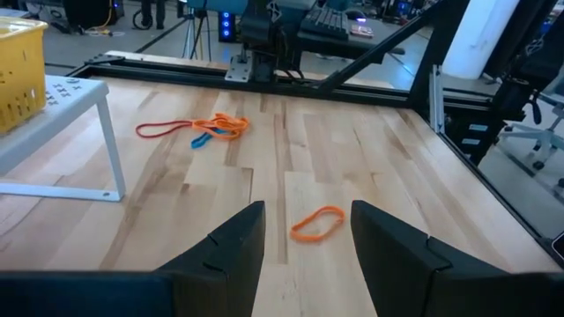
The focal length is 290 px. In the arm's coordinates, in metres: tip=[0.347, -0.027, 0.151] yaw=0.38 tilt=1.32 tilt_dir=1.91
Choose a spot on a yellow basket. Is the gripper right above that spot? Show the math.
Yellow basket: pixel (22, 67)
Where the gripper would land: below the picture
Error right in the picture ≈ -0.177 m
Error up in the picture ≈ 0.101 m
Picture right, in the arm's axes = (cos(yaw), sin(yaw)) = (cos(0.38), sin(0.38)) = (0.929, 0.371)
Picture up, in the arm's axes = (-sin(yaw), cos(yaw)) = (-0.371, 0.929)
Move = error right * picture right + error up * picture up = -0.177 * (0.929, 0.371) + 0.101 * (-0.371, 0.929) = (-0.202, 0.028) m
Target = tip + move = (0.347, -0.027) + (-0.202, 0.028) = (0.145, 0.001) m
Length of the move = sqrt((-0.202)^2 + 0.028^2) = 0.204 m
Lined up (within 0.02 m)? 0.204 >= 0.02, so no
